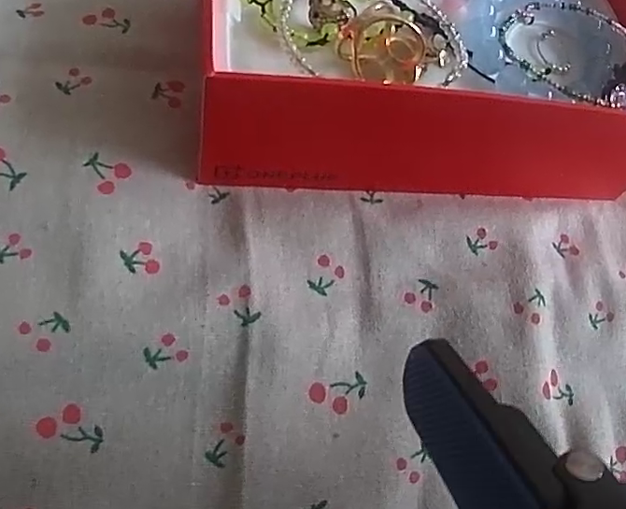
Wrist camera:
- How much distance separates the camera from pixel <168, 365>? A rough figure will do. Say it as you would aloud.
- Sixteen centimetres
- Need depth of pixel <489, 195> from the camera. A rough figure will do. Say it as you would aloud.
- Twenty-one centimetres
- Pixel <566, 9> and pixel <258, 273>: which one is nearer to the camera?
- Pixel <258, 273>
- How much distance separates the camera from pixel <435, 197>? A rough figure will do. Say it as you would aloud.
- Twenty centimetres
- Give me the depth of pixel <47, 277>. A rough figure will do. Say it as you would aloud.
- Sixteen centimetres
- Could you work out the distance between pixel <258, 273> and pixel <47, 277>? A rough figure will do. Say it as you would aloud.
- Six centimetres
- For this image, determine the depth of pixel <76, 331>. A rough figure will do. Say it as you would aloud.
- Fifteen centimetres
